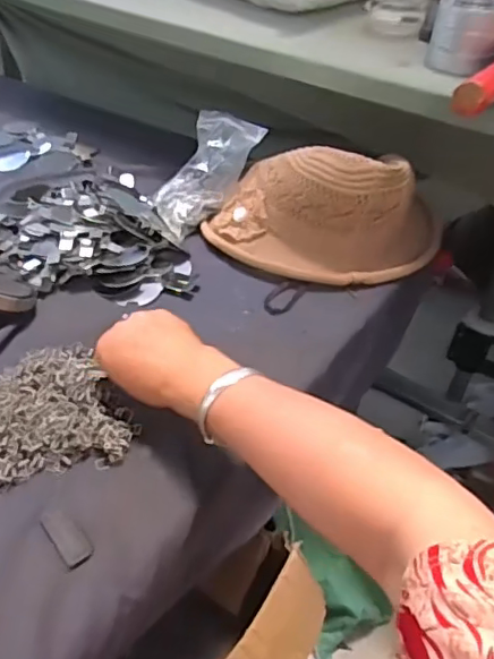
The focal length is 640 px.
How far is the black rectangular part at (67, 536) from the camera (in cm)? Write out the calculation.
Endpoints: (51, 510), (83, 563)
Real span ≈ 4.6 cm
Span in pixels = √((83 − 51)² + (563 − 510)²) = 62 px
Distance from the camera = focal length × real span / span in pixels = 640 × 4.6 / 62 = 47.5 cm
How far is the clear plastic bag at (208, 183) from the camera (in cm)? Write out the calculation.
Endpoints: (247, 121), (177, 240)
Real span ≈ 16.5 cm
Span in pixels = √((247 − 177)² + (240 − 121)²) = 138 px
Distance from the camera = focal length × real span / span in pixels = 640 × 16.5 / 138 = 76.5 cm
